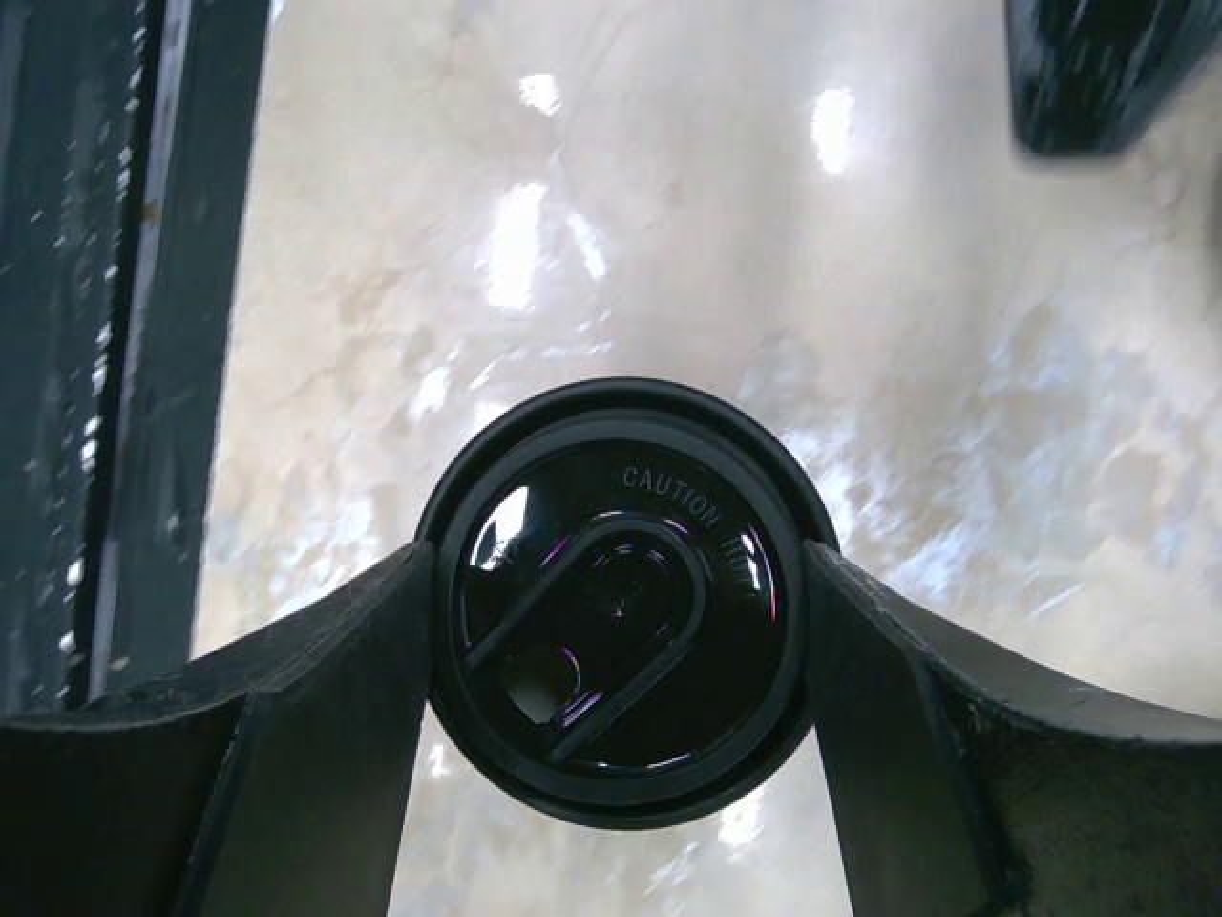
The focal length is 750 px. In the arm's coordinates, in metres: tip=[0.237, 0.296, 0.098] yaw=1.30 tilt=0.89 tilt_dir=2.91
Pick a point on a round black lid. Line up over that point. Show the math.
Round black lid: pixel (621, 526)
Where the gripper would land: (619, 560)
Error right in the picture ≈ 0.001 m
Error up in the picture ≈ 0.008 m
Picture right, in the arm's axes = (cos(yaw), sin(yaw)) = (cos(1.30), sin(1.30)) = (0.267, 0.964)
Picture up, in the arm's axes = (-sin(yaw), cos(yaw)) = (-0.964, 0.267)
Move = error right * picture right + error up * picture up = 0.001 * (0.267, 0.964) + 0.008 * (-0.964, 0.267) = (-0.007, 0.003) m
New position = tip + move = (0.237, 0.296) + (-0.007, 0.003) = (0.230, 0.299) m
Distance to move = sqrt((-0.007)^2 + 0.003^2) = 0.008 m
Lined up before moving (within 0.02 m)? 0.008 < 0.02, so yes
